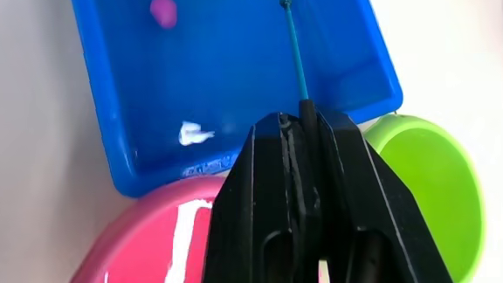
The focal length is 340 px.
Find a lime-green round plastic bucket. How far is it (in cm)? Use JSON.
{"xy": [423, 155], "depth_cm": 25.2}
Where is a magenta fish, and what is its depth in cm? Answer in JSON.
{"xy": [161, 7], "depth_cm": 23.0}
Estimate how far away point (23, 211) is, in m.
0.19
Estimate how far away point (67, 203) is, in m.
0.19
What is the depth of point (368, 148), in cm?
7.0
